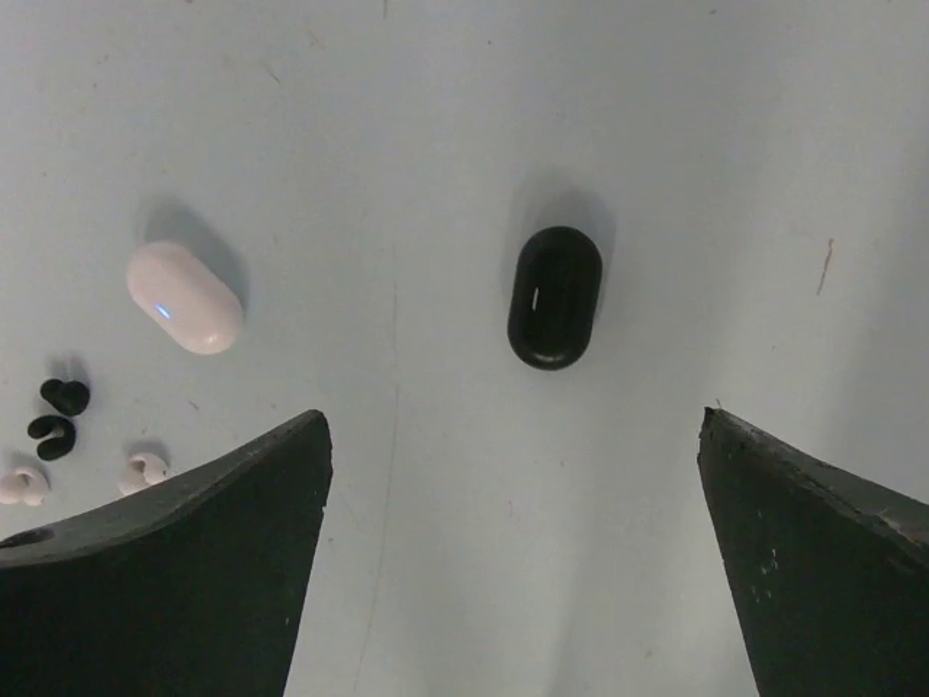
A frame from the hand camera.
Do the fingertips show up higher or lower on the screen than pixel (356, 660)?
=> higher
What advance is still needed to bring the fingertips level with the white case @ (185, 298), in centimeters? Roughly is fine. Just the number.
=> 14
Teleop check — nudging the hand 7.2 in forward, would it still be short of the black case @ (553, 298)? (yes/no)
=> no
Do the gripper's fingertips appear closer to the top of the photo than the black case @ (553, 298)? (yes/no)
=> no
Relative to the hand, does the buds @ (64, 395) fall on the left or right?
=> left
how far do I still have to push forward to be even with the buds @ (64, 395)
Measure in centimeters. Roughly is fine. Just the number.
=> 12
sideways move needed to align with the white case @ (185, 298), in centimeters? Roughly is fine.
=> 17 left
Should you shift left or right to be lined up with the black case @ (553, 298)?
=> right
